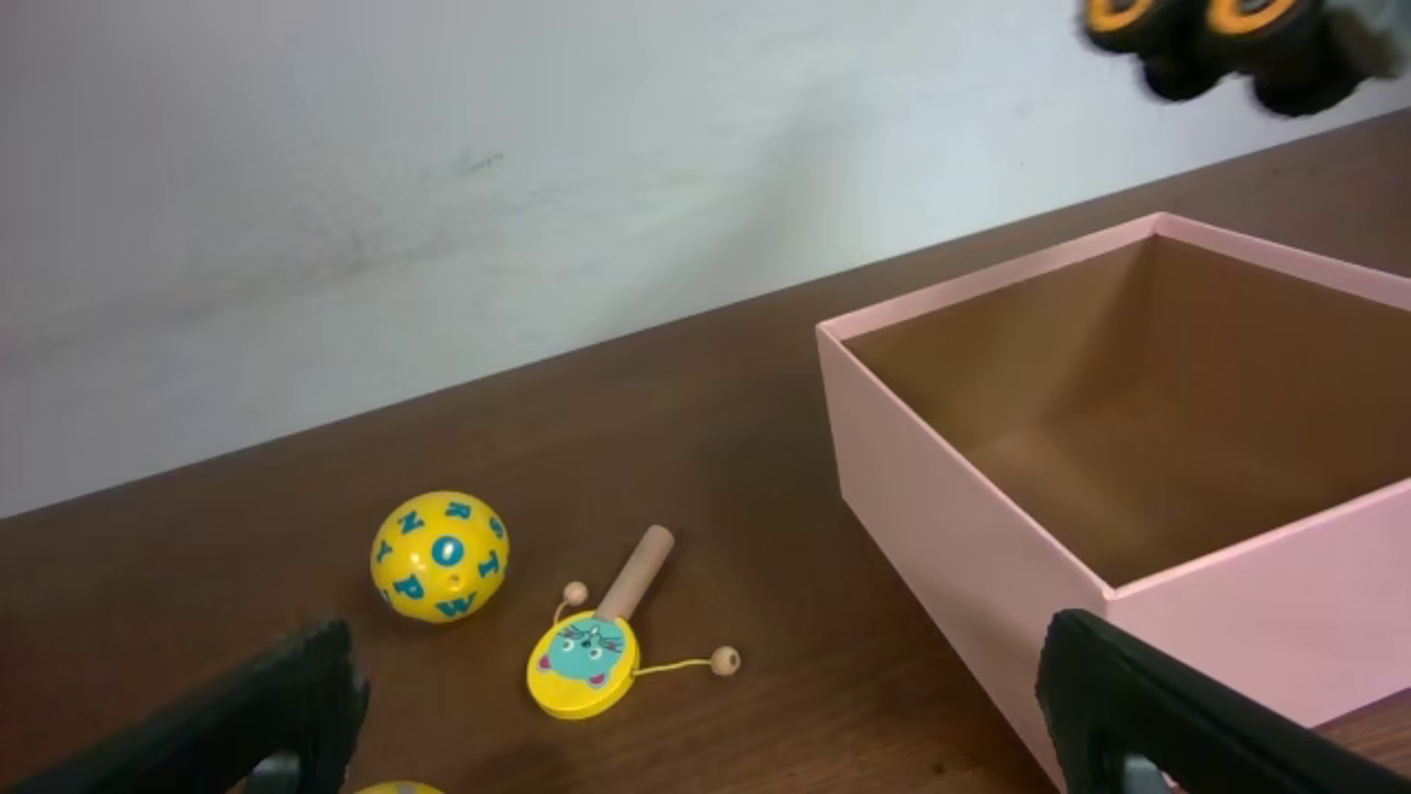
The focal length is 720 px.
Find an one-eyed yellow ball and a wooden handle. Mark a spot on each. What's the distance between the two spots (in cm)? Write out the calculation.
One-eyed yellow ball: at (444, 539), depth ≈ 33.1 cm
Wooden handle: at (640, 572), depth ≈ 34.6 cm
Gap across the image ≈ 9.1 cm
Depth gap = 34.6 − 33.1 = 1.5 cm
Straight-line distance = √(gap across the image² + depth gap²) = √(9.1² + 1.5²) = 9.2 cm
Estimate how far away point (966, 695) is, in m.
0.267
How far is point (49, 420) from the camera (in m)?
0.561
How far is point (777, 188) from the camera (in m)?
0.597
